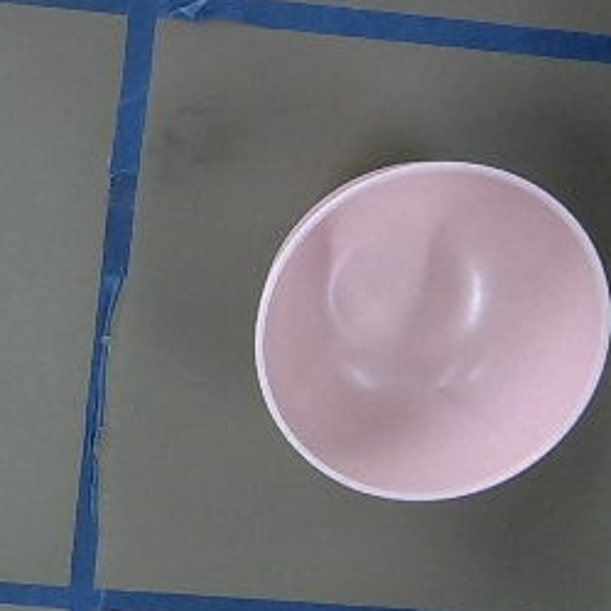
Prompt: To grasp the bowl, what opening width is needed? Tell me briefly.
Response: Approximately 11.8cm.

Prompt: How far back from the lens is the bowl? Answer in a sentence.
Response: I'd estimate 43.1cm.

